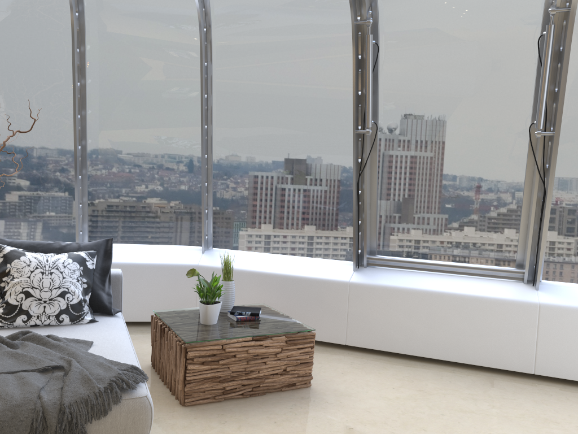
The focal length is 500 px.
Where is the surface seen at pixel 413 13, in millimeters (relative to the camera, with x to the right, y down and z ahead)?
(1013, -1656, 4073)

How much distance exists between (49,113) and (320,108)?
2576 mm

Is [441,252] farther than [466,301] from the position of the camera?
Yes

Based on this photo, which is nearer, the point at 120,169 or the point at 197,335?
the point at 197,335

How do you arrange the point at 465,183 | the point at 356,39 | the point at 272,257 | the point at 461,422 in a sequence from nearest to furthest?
the point at 461,422 < the point at 356,39 < the point at 465,183 < the point at 272,257

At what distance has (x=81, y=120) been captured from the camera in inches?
190

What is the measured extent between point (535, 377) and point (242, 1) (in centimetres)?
403

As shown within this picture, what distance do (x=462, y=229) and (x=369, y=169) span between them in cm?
100

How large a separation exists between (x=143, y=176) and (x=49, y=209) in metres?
0.99

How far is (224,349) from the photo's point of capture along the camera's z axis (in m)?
3.27

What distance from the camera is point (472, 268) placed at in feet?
14.6

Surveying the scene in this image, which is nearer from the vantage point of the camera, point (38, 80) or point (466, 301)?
point (466, 301)

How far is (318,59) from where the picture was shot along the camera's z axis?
14.8 feet

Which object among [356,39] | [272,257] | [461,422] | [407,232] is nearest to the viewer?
[461,422]

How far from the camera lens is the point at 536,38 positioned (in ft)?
12.7

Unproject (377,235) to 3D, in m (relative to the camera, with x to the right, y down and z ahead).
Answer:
(0.85, 0.18, 4.82)

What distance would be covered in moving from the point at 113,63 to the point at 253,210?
6.37ft

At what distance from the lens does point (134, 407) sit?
7.55ft

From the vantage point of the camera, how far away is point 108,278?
3731mm

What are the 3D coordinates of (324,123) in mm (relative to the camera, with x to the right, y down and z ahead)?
(329, -871, 4666)

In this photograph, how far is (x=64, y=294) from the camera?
3276 mm

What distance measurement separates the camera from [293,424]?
302 centimetres

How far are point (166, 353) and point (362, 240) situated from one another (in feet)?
7.20
